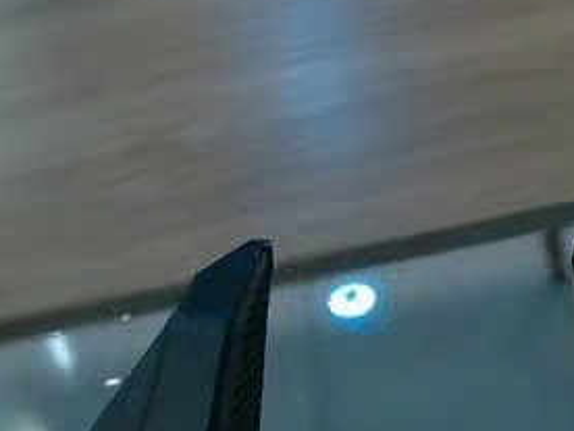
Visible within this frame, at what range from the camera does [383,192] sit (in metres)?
0.25

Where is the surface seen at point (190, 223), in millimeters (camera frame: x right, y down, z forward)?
(-29, 2, 259)

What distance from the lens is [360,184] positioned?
0.26 metres

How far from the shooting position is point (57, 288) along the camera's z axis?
24.7 centimetres

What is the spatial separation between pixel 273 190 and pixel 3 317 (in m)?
0.09

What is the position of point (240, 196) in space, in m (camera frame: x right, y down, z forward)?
(-0.014, -0.006, 0.265)

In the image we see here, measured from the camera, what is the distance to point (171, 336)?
87 mm

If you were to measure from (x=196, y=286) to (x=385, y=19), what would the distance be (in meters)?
0.26

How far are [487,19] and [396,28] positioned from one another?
0.04 metres

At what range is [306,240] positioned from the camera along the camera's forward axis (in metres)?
0.24

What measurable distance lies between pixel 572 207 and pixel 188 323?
175mm

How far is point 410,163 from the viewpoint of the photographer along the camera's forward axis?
0.26 meters

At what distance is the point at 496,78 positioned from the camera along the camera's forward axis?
290mm

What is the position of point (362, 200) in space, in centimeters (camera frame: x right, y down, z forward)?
(2.3, -0.4, 25.2)

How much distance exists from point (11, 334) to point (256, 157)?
0.09 meters

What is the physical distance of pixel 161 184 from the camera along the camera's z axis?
0.911 ft

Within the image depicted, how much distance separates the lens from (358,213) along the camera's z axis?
0.25 metres

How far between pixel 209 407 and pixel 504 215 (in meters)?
0.17
